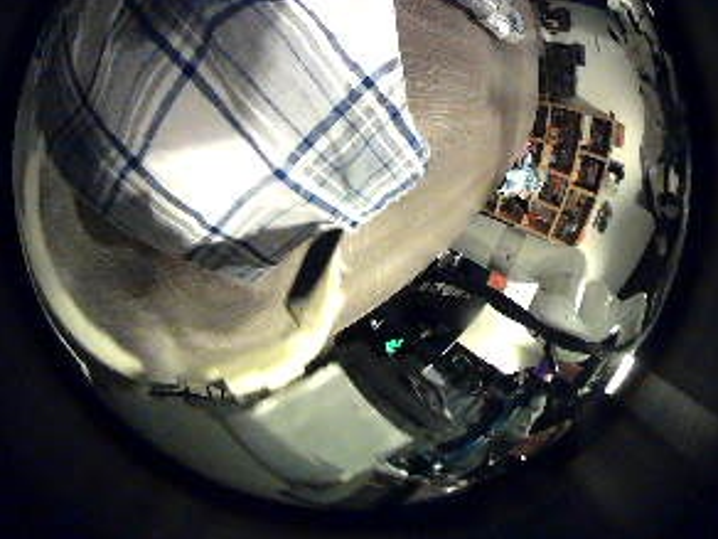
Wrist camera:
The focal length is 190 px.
Checking the surface at [448, 166] against the surface at [229, 299], the one with less depth is the surface at [229, 299].
The estimated distance from the surface at [402, 215] to the surface at [406, 92] is 3.1 inches.
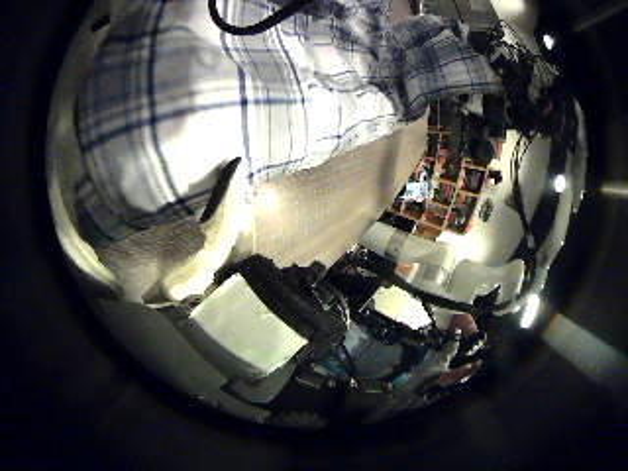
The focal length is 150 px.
Checking the surface at [385, 220] against the surface at [381, 236], the one with less depth is the surface at [381, 236].
The estimated distance from the surface at [379, 212] to the surface at [385, 220] is 81.2 inches.
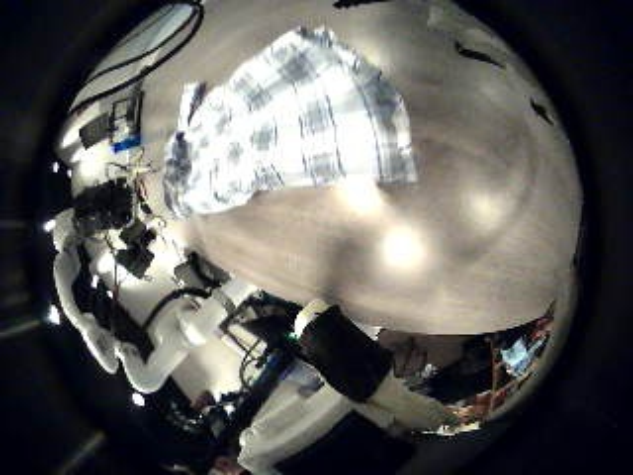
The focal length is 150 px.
Checking the surface at [196, 135] against the surface at [258, 274], the one with less depth is the surface at [196, 135].
The estimated distance from the surface at [198, 264] to the surface at [258, 274] is 64.4 inches.
